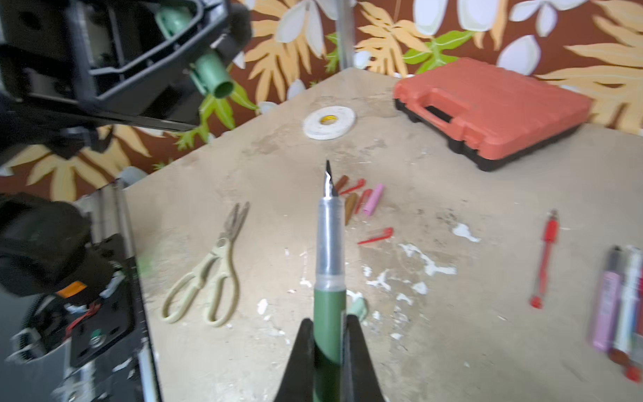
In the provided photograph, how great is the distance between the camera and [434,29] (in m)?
0.550

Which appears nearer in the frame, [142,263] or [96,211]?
[142,263]

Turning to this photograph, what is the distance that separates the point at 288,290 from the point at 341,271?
0.243 meters

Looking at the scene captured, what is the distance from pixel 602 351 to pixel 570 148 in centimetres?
29.4

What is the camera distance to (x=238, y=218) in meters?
0.398

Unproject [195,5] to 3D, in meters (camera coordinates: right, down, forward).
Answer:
(-0.060, -0.087, 0.111)

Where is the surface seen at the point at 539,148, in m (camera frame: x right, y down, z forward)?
(0.351, -0.079, 0.377)

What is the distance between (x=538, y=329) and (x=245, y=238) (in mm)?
364

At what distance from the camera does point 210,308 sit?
11.66 inches

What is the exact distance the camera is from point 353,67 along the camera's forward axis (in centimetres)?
74.9

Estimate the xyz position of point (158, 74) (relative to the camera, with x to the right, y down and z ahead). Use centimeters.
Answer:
(-8.1, -5.9, 11.7)

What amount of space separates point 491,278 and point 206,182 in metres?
0.497

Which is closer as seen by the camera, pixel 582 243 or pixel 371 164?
pixel 582 243

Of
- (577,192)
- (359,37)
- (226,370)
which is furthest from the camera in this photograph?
(359,37)

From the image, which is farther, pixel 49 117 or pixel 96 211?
pixel 96 211

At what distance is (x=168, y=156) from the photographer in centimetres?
60.9

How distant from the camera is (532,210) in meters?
0.311

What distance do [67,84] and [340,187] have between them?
1.061ft

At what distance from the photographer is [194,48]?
11.3 cm

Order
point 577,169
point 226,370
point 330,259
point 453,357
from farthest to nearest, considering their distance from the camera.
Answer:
point 577,169
point 226,370
point 453,357
point 330,259

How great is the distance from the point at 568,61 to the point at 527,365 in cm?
48.1

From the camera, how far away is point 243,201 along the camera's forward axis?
0.428 m

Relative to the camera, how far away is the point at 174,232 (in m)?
0.410
